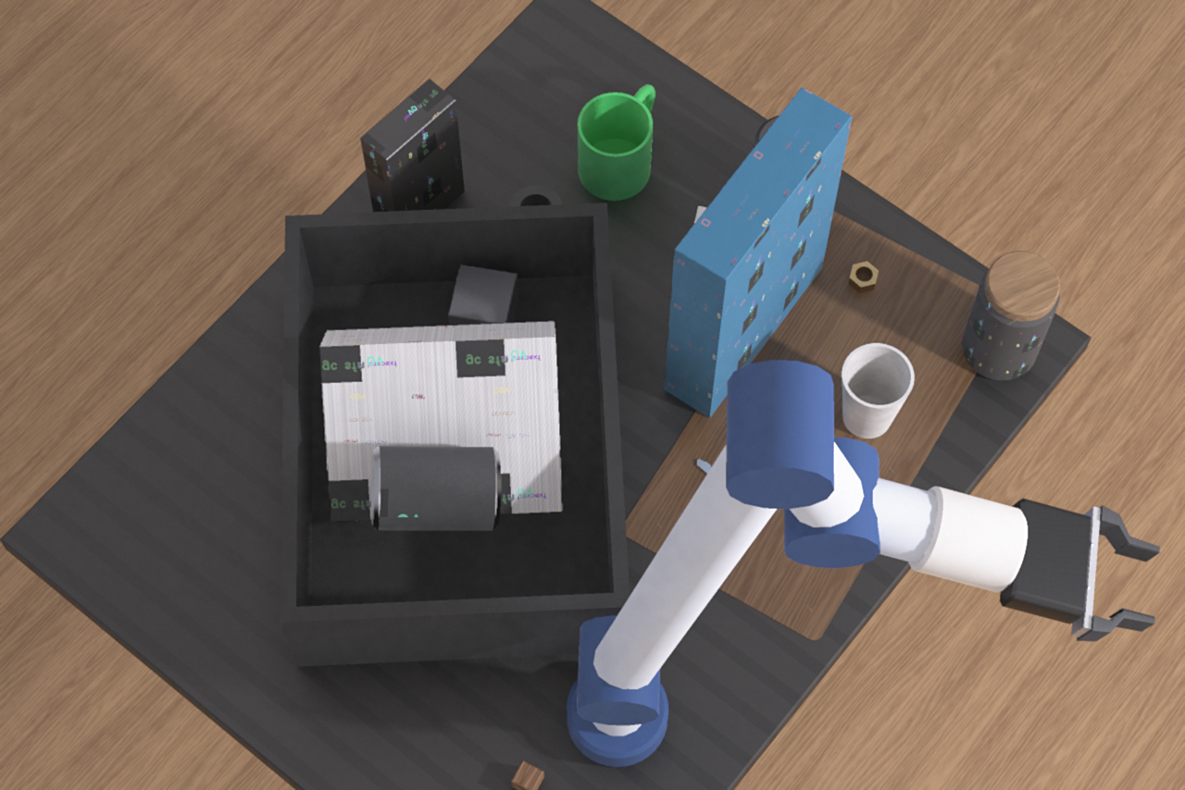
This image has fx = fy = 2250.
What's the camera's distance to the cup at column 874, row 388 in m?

Roughly 2.13 metres.

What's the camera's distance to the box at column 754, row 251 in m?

Roughly 1.91 metres.

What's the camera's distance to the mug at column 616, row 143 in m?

Roughly 2.26 metres.

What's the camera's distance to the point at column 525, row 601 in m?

Roughly 1.93 metres.

